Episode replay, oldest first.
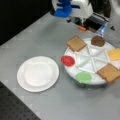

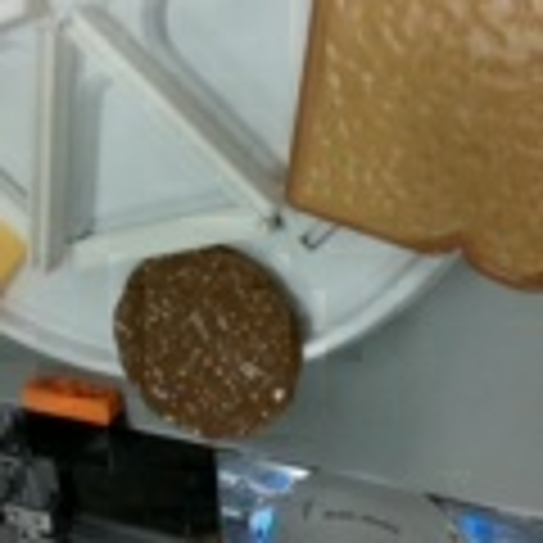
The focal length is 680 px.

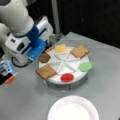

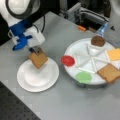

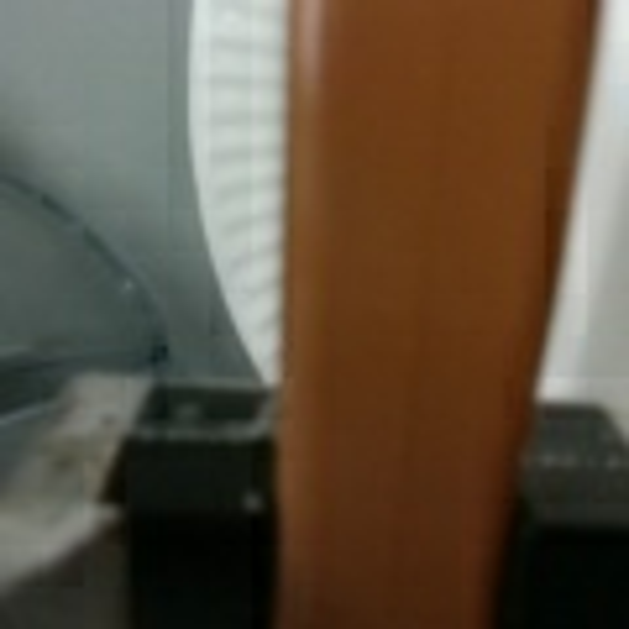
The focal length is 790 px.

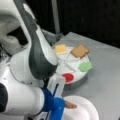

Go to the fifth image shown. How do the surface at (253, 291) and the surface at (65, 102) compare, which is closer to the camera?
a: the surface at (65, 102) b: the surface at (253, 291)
b

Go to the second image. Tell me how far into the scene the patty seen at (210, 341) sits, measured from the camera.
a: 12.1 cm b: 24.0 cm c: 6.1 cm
b

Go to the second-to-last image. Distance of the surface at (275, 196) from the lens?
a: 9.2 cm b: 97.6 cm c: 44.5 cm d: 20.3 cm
d

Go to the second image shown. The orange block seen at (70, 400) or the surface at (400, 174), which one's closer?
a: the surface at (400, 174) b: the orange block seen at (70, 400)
a

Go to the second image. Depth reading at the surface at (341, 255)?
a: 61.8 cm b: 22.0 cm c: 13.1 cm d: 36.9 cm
b

